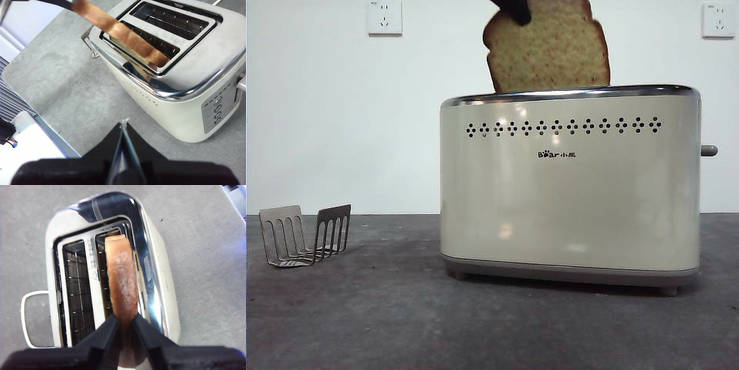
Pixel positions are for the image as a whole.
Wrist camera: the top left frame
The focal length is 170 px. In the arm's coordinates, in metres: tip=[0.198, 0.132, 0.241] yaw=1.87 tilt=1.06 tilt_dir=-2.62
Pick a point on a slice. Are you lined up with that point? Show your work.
Slice: at (123, 36)
Spot straight below the gripper: (172, 182)
Error right in the picture ≈ -0.007 m
Error up in the picture ≈ 0.123 m
Picture right, in the arm's axes = (cos(yaw), sin(yaw)) = (cos(1.87), sin(1.87)) = (-0.295, 0.956)
Picture up, in the arm's axes = (-sin(yaw), cos(yaw)) = (-0.956, -0.295)
Move = error right × picture right + error up × picture up = -0.007 × (-0.295, 0.956) + 0.123 × (-0.956, -0.295) = (-0.116, -0.043) m
New position = tip + move = (0.198, 0.132) + (-0.116, -0.043) = (0.082, 0.089) m
Length of the move = √((-0.116)² + (-0.043)²) = 0.124 m
Lined up (within 0.02 m)? 0.124 ≥ 0.02, so no
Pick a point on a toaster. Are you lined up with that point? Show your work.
Toaster: at (180, 81)
Spot straight below the gripper: (172, 182)
Error right in the picture ≈ 0.047 m
Error up in the picture ≈ 0.068 m
Picture right, in the arm's axes = (cos(yaw), sin(yaw)) = (cos(1.87), sin(1.87)) = (-0.295, 0.956)
Picture up, in the arm's axes = (-sin(yaw), cos(yaw)) = (-0.956, -0.295)
Move = error right × picture right + error up × picture up = 0.047 × (-0.295, 0.956) + 0.068 × (-0.956, -0.295) = (-0.079, 0.025) m
New position = tip + move = (0.198, 0.132) + (-0.079, 0.025) = (0.119, 0.157) m
Length of the move = √((-0.079)² + 0.025²) = 0.083 m
Lined up (within 0.02 m)? 0.083 ≥ 0.02, so no
